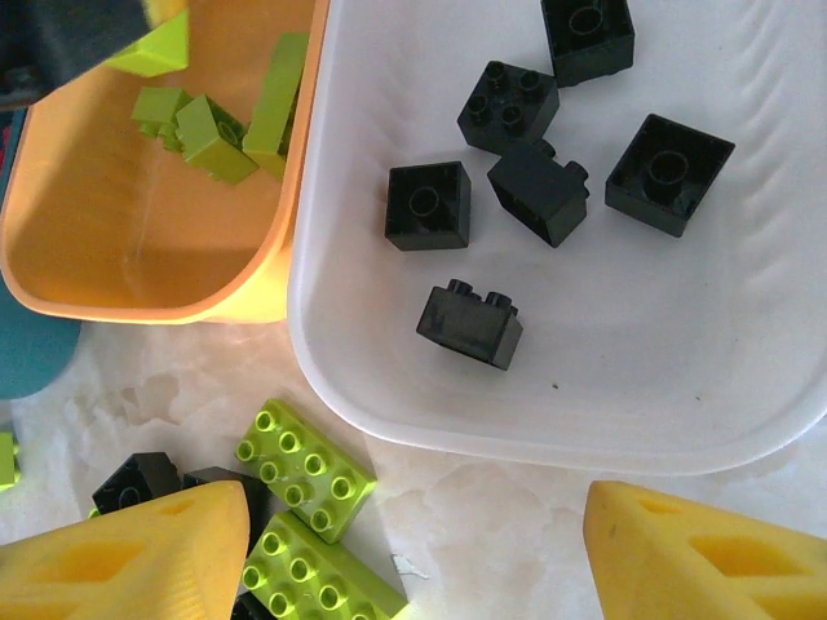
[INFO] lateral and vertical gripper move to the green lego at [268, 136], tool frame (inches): left 2.6, then up 1.8
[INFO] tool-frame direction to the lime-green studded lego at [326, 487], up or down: down
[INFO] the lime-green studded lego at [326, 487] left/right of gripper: left
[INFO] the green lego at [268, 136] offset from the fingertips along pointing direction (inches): 7.0
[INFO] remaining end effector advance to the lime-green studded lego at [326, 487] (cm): 9.3
